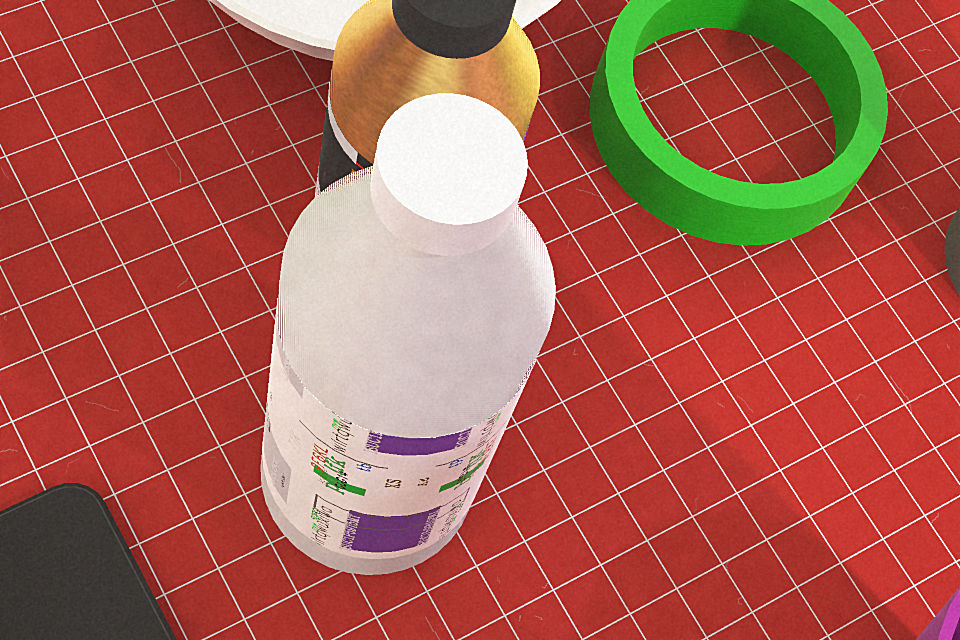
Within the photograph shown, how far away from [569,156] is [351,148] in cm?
11.9

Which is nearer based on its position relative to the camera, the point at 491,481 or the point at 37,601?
the point at 37,601

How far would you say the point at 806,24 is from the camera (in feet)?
1.828

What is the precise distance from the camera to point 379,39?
41.9 centimetres

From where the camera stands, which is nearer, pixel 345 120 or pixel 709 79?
pixel 345 120

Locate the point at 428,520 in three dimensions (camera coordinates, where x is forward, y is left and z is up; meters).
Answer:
(0.436, 0.013, -0.053)

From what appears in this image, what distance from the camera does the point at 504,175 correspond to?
328 millimetres

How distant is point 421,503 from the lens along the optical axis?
1.379 ft

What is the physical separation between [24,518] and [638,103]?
225 millimetres

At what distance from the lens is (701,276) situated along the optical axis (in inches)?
20.86

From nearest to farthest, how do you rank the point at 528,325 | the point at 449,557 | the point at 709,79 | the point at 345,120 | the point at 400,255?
the point at 400,255
the point at 528,325
the point at 345,120
the point at 449,557
the point at 709,79

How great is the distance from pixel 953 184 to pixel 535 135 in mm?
143

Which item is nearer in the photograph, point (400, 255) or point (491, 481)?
point (400, 255)

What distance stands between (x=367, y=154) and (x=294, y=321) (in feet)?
0.279

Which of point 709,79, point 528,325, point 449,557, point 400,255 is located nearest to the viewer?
point 400,255

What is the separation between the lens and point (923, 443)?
516mm

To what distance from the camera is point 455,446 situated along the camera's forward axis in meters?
0.388

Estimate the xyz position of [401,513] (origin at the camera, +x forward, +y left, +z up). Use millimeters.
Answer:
(424, 20, -49)

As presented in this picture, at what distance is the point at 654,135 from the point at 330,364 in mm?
195

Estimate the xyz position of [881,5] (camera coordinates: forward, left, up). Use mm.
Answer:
(589, -142, 111)

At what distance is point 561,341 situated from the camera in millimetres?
512

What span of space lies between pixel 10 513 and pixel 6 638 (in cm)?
3.5

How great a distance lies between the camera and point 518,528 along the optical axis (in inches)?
19.03
